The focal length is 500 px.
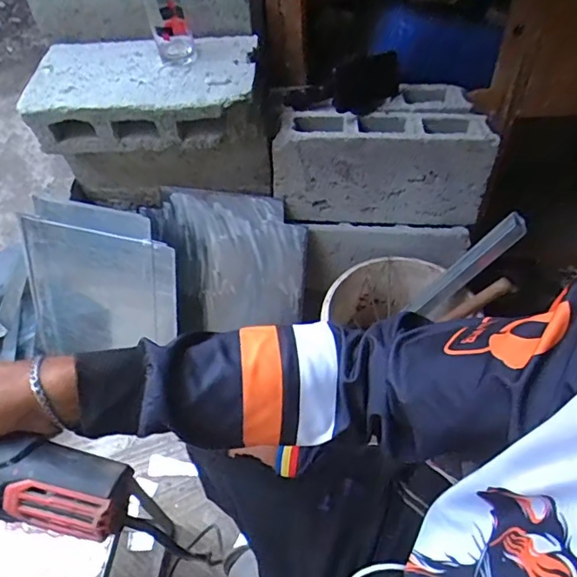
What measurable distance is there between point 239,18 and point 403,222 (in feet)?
1.649

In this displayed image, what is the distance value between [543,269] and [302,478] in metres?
1.286

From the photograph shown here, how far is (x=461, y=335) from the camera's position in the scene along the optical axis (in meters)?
0.335

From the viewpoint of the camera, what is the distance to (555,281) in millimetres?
1545

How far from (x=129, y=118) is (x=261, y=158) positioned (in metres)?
0.254

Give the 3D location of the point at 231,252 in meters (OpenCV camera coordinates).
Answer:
(-0.124, -0.079, 1.085)

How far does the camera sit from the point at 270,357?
0.373 m

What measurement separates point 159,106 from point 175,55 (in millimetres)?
134

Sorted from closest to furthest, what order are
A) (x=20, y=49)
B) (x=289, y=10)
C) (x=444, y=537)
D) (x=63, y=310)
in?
(x=444, y=537), (x=289, y=10), (x=63, y=310), (x=20, y=49)

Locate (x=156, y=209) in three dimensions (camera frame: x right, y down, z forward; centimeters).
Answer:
(-28.1, -16.8, 106.3)

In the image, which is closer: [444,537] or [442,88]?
[444,537]

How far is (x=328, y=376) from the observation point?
378 mm

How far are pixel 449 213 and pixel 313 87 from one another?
0.377 metres

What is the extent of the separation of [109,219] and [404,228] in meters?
0.608

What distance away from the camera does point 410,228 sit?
1.050 meters

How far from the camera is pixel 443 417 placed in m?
0.325

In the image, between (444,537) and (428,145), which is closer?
(444,537)

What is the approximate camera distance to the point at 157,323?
111.8 cm

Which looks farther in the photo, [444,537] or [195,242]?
[195,242]

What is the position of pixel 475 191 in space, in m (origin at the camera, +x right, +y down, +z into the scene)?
(0.370, -0.191, 0.983)

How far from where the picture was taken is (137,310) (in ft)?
3.696

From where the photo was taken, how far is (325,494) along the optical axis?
528mm

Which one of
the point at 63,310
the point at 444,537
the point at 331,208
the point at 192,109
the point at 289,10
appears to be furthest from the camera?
the point at 63,310
